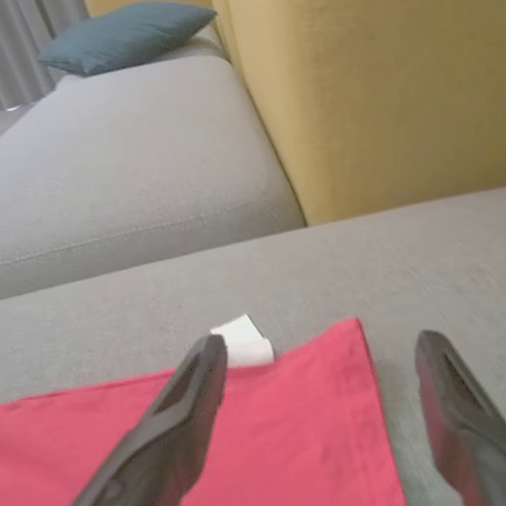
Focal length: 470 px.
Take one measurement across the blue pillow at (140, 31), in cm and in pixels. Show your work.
True size ≈ 54.6 cm
Endpoints: (48, 66), (205, 8)
Size in the image = √((205 − 48)² + (66 − 8)²) = 167 px
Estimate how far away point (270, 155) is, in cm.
70.1
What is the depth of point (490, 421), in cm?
8.4
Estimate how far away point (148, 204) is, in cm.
56.8
